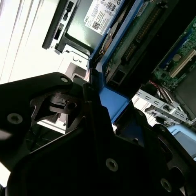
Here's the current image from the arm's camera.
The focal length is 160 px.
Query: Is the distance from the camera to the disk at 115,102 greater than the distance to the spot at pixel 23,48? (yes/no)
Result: No.
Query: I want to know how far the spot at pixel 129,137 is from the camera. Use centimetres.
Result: It's about 11.2 cm away.
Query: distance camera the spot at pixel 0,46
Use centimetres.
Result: I'd say 42.8 cm.
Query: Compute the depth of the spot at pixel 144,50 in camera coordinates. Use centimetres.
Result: I'd estimate 11.5 cm.
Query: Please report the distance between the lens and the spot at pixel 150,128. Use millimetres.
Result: It's 120 mm away.
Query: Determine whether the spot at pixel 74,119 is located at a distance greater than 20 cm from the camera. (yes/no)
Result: No.
